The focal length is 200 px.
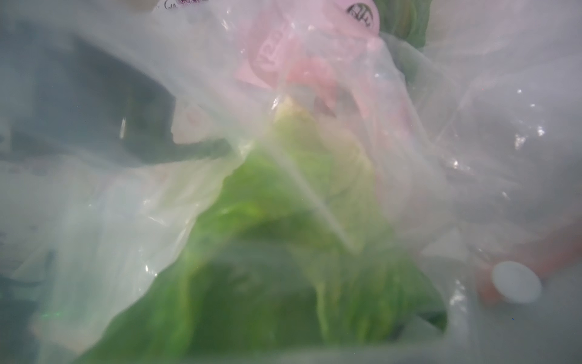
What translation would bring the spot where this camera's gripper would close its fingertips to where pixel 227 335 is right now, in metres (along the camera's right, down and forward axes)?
(-0.017, -0.015, -0.045)

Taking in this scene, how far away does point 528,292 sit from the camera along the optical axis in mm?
91

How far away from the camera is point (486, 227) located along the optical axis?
104 millimetres

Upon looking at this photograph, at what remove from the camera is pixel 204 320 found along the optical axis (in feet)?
0.16

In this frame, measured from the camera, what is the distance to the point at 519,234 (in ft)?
0.33

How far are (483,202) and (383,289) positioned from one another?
0.09m

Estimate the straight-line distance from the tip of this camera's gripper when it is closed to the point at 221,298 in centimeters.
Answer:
5.2

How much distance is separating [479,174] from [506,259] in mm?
41

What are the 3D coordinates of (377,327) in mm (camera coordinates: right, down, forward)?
(33, 54, 80)

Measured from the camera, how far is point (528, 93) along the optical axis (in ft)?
0.39

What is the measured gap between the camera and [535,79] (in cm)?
12.0

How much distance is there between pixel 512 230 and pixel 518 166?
3.3 centimetres

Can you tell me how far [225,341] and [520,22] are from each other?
23.7 centimetres

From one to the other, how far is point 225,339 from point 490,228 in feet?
0.42

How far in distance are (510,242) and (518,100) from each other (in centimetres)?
7.8

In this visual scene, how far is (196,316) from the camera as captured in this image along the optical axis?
0.05 meters

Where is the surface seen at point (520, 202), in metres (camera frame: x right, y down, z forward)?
(0.115, 0.010, 0.103)

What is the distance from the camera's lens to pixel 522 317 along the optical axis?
8.9 centimetres

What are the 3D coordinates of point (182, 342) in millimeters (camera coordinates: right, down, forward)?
(-34, 46, 62)

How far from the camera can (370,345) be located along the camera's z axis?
61 millimetres
